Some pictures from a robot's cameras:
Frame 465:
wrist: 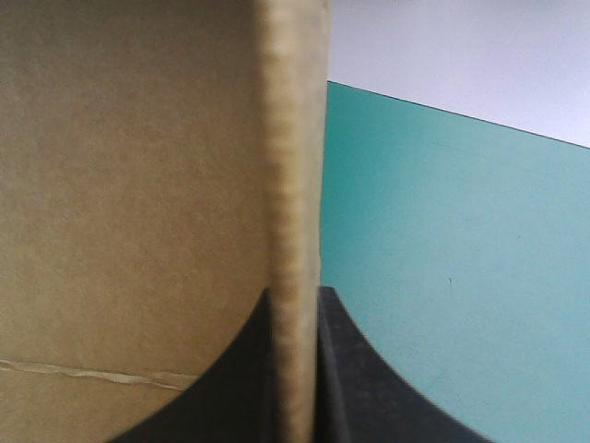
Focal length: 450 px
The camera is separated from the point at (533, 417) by 0.39 meters.
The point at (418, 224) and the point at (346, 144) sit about 0.14 meters from each other.
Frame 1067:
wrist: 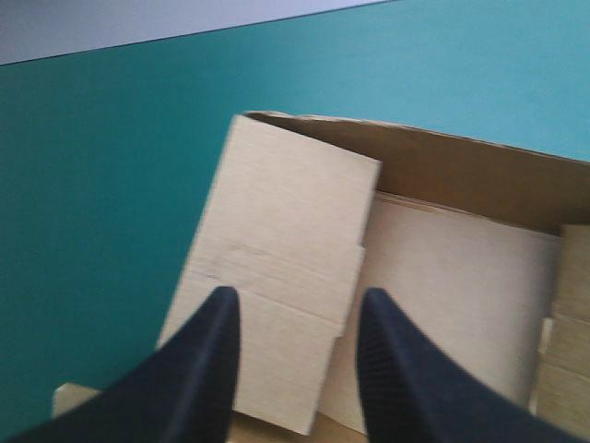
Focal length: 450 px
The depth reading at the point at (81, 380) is 0.41 meters.
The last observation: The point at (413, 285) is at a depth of 0.34 meters.
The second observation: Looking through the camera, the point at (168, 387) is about 0.07 meters away.
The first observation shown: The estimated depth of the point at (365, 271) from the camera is 0.49 meters.
